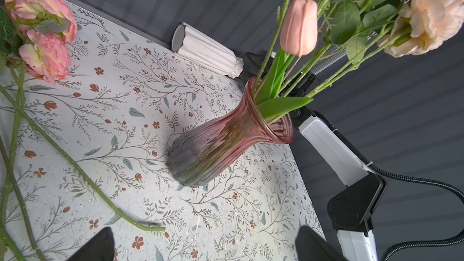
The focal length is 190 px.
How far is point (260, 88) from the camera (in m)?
0.23
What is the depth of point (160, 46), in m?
0.50
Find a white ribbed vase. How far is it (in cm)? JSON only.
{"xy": [207, 51], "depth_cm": 53.3}
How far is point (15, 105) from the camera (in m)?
0.23
